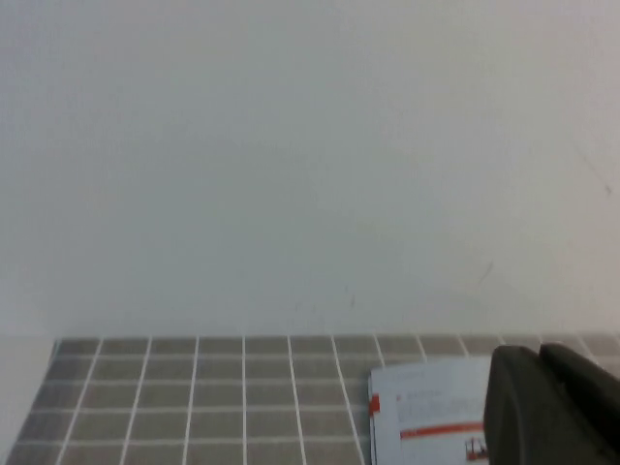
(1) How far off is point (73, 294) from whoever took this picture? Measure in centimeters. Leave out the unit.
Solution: 62.0
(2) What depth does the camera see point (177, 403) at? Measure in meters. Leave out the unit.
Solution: 0.566
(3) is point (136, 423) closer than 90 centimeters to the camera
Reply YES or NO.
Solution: YES
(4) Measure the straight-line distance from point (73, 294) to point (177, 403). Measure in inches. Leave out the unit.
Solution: 6.6
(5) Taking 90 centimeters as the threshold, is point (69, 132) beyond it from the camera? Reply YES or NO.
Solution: NO
